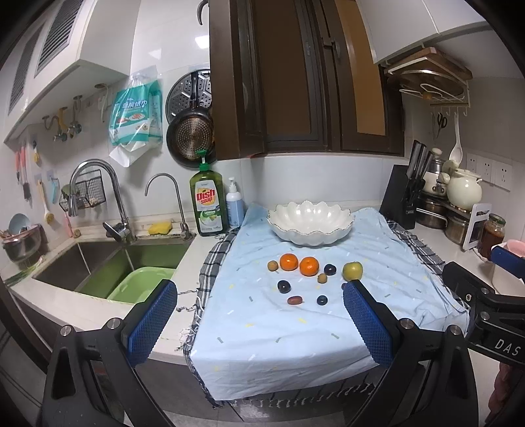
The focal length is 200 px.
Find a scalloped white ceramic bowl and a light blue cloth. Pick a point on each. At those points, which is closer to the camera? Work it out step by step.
Scalloped white ceramic bowl: pixel (305, 224), depth ~ 71.1 cm
Light blue cloth: pixel (256, 344), depth ~ 28.6 cm
Comparison: 28.6 < 71.1
Answer: light blue cloth
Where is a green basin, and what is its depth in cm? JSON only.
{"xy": [134, 289], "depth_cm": 65.5}
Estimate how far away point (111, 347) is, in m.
0.050
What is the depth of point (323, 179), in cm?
74.6
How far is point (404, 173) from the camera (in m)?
0.560
